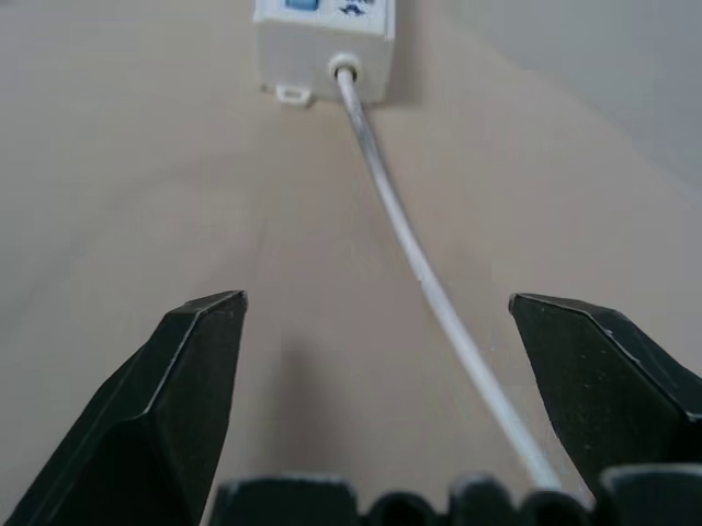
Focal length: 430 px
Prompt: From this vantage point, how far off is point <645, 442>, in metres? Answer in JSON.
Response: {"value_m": 0.062}

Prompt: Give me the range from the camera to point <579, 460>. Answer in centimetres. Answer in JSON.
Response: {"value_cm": 7.8}

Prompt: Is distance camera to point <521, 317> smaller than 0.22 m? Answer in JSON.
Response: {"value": true}

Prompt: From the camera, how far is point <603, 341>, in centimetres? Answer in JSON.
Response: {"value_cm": 7.0}

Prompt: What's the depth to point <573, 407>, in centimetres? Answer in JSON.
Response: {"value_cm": 7.8}

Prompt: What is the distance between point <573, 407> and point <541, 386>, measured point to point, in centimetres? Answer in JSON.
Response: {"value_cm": 1.2}

